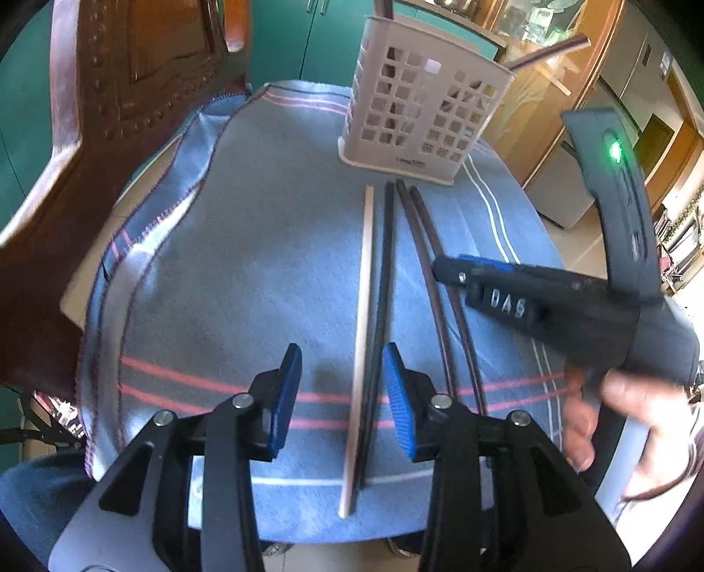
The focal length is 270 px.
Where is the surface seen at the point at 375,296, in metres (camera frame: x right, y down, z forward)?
(0.022, 0.008, 0.171)

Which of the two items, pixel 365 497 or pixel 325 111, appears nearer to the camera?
pixel 365 497

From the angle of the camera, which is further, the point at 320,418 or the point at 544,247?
the point at 544,247

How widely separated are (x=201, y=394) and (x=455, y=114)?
291 millimetres

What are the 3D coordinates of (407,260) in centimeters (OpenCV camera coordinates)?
(4.9, -1.8, 19.4)

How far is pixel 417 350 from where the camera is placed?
0.15 metres

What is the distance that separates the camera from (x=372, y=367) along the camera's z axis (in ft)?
0.47

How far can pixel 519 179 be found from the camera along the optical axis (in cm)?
74.1

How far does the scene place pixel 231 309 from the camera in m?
0.14

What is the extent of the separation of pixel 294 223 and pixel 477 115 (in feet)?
0.67

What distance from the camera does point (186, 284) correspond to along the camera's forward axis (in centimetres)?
13.4

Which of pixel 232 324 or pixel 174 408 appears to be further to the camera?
pixel 232 324

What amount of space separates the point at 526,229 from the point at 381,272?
201 millimetres

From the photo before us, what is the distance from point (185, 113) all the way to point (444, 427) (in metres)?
0.24

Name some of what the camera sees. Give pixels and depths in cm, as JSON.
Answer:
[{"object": "light wooden chopstick", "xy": [362, 335], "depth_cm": 15.4}, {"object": "pale perforated plastic utensil holder", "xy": [423, 106], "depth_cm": 19.7}, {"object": "black ridged chopstick", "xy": [382, 308], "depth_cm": 16.7}, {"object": "blue striped cloth", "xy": [247, 282], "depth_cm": 15.1}]

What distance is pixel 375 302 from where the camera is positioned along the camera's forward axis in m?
0.17

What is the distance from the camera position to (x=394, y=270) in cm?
18.6

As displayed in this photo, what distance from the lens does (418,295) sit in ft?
0.58
